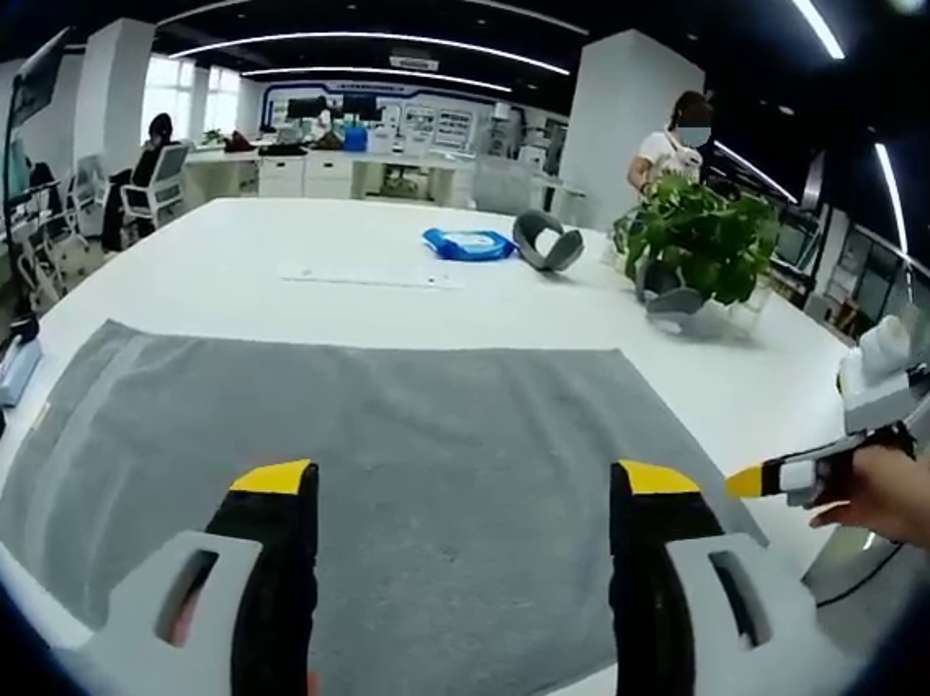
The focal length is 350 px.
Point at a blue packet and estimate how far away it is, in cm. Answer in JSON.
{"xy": [455, 245], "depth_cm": 66.1}
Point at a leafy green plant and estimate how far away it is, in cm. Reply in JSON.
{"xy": [713, 239], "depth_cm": 54.1}
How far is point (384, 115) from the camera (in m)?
5.553
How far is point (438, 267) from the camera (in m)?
0.621
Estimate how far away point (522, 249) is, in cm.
74.4
